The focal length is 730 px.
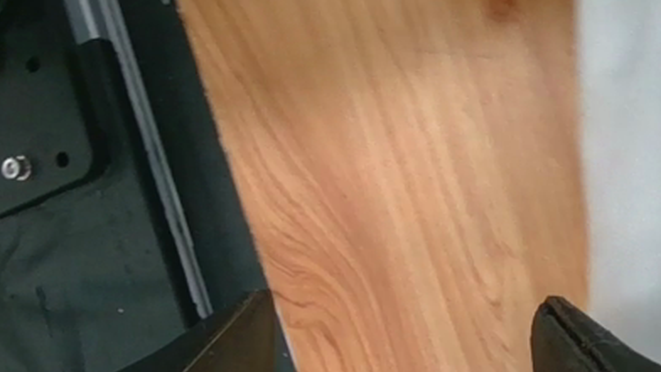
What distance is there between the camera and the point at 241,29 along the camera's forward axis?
0.918 ft

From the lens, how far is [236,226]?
287 millimetres

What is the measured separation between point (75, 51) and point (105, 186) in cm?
5.5

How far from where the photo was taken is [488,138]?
0.791ft

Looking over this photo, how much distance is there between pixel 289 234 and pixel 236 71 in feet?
0.21

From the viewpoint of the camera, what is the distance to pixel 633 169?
0.22m

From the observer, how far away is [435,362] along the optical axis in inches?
9.78

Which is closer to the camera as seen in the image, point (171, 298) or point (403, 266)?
point (403, 266)

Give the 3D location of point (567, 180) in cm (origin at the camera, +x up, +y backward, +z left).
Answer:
(0.2, -23.1, -7.7)

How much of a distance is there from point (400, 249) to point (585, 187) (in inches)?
2.64

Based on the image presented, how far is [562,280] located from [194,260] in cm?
14.6

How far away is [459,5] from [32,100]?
17.5 cm

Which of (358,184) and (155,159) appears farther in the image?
(155,159)

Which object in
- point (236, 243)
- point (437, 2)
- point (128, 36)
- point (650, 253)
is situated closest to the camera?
point (650, 253)

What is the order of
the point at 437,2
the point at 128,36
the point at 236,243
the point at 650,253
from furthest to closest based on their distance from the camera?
the point at 128,36 → the point at 236,243 → the point at 437,2 → the point at 650,253

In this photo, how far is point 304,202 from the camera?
0.884ft

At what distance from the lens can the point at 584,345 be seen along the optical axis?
0.10 meters

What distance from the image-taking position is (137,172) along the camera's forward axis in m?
0.30

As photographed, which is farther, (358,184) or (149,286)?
(149,286)

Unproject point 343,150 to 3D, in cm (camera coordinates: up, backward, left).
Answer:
(1.2, -26.3, -0.5)

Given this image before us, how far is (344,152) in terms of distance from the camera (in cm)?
26.3

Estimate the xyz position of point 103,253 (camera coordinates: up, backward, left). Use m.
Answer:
(-0.028, -0.302, 0.090)

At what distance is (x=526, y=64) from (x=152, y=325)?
0.574 ft
